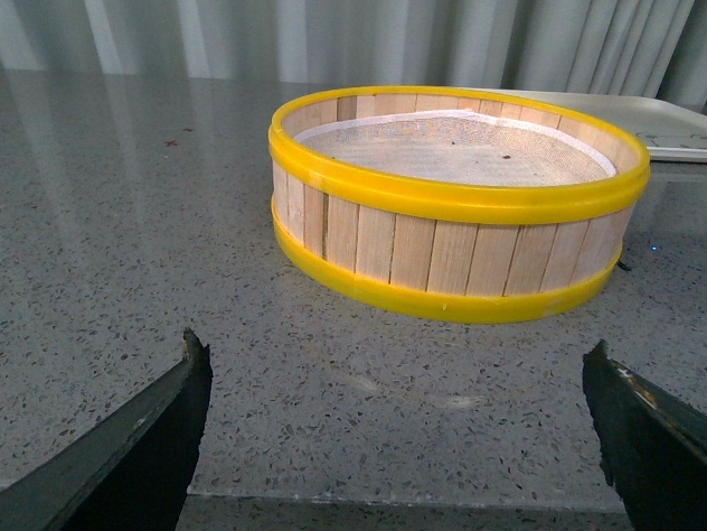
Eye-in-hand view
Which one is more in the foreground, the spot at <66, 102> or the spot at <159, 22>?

spot at <66, 102>

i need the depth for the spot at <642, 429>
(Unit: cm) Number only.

8.0

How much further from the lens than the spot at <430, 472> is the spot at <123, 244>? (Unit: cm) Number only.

11.9

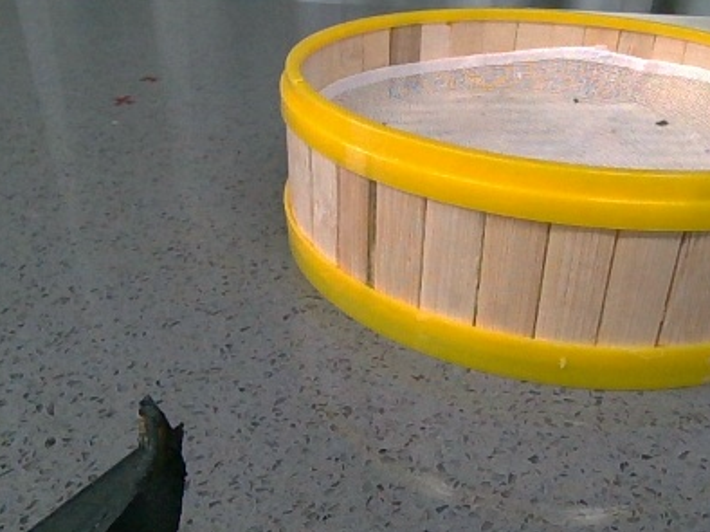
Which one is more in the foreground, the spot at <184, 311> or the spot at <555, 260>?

spot at <555, 260>

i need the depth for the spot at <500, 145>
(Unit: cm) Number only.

31.1

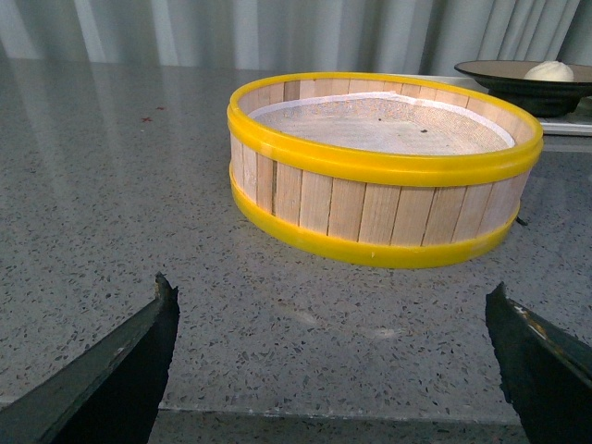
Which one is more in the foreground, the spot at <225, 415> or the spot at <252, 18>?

spot at <225, 415>

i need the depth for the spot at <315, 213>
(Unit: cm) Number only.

20.6

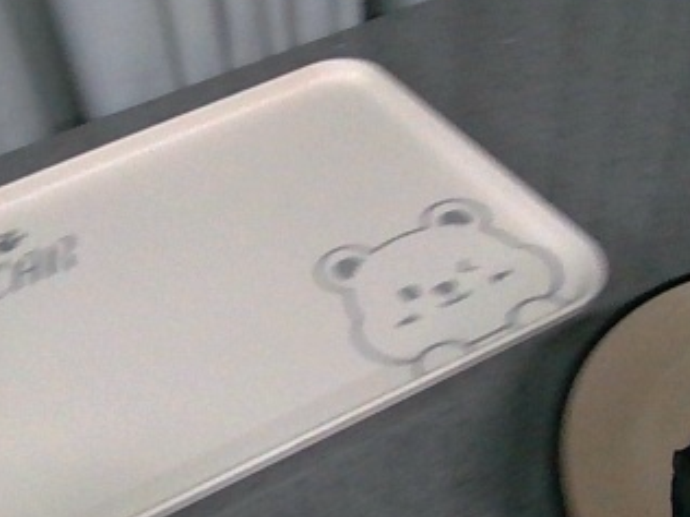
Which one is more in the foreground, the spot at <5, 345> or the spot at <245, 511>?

spot at <245, 511>

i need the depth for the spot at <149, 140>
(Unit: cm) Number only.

59.2

